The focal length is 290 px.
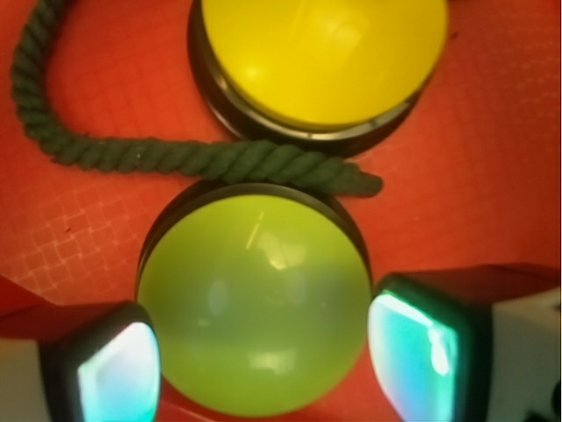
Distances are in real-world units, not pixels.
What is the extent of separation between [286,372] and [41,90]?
12.9 cm

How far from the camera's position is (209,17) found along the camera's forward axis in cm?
7.5

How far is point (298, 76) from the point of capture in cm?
7.8

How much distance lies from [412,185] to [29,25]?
0.518 ft

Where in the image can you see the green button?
(255, 303)

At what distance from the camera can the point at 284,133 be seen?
0.291 feet

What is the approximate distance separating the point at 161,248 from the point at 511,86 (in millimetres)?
154

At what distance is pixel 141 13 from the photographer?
0.340ft

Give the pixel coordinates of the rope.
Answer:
(176, 158)

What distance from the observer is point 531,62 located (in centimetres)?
11.3

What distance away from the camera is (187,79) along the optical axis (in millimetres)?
107

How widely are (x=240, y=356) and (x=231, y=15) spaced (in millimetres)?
95

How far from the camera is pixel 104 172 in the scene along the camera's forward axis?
0.101 meters

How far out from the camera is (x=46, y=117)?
3.84 inches

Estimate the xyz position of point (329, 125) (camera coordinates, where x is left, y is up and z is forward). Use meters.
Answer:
(-0.018, 0.025, 0.081)

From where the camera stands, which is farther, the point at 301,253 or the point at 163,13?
the point at 163,13

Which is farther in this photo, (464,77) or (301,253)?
(464,77)

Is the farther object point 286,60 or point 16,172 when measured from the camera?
point 16,172

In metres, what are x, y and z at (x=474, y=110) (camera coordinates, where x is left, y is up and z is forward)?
(-0.086, 0.043, 0.114)
